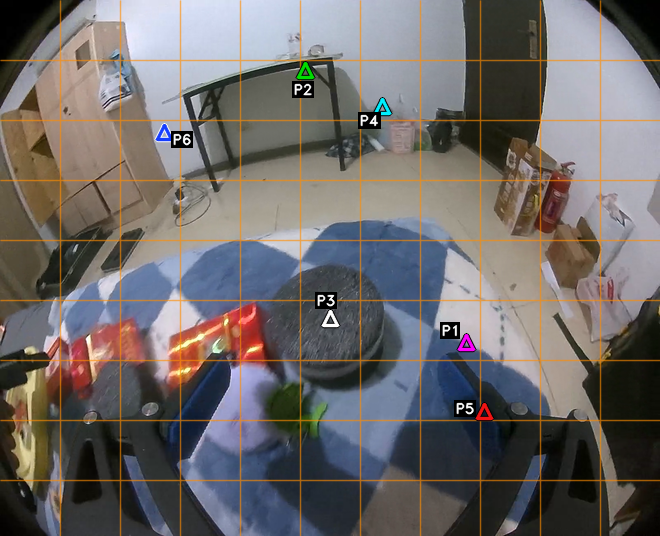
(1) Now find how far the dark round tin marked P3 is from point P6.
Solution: About 2.118 metres apart.
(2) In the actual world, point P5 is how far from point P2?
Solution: Close to 1.899 metres.
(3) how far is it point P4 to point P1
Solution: It's about 1.781 metres.
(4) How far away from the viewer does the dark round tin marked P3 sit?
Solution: Maybe 0.166 metres.
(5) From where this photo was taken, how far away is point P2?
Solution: I'd say 1.274 metres.
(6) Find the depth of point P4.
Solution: Approximately 1.441 metres.
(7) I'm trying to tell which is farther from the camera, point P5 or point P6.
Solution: Point P6 is further away.
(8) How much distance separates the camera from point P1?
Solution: Estimated at 0.189 metres.
